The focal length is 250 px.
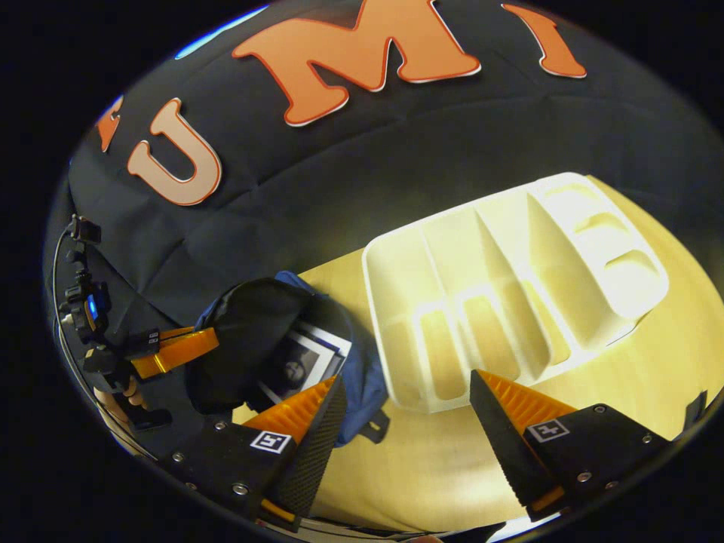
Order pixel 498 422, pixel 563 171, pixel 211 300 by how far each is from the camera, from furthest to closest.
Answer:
pixel 211 300 → pixel 563 171 → pixel 498 422

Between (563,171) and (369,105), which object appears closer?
(369,105)

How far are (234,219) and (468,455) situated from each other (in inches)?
27.99

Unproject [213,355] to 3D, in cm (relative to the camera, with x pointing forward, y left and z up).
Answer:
(26.2, 20.4, -12.3)

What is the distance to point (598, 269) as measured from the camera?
0.172 meters

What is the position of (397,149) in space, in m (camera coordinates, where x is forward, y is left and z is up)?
(0.412, -0.060, 0.267)

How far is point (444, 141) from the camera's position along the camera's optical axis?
394mm

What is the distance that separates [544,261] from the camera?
0.307m

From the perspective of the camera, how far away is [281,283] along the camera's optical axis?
13.14 inches

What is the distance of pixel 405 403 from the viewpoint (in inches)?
9.40

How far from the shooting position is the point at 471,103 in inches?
12.27

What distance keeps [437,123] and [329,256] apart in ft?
1.571

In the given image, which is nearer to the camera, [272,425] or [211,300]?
[272,425]

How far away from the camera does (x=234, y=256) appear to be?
24.78 inches

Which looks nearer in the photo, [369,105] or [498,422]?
[498,422]

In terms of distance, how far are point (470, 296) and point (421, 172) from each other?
302mm

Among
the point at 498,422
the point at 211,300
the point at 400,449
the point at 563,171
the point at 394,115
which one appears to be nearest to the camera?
the point at 498,422

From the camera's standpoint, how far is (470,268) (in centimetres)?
36.8

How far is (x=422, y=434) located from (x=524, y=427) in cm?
30.8

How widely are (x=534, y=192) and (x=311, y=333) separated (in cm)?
45.7

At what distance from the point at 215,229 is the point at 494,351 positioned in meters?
0.683

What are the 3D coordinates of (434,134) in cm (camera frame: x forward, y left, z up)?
(38.2, -12.8, 30.0)

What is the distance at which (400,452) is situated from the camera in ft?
0.911
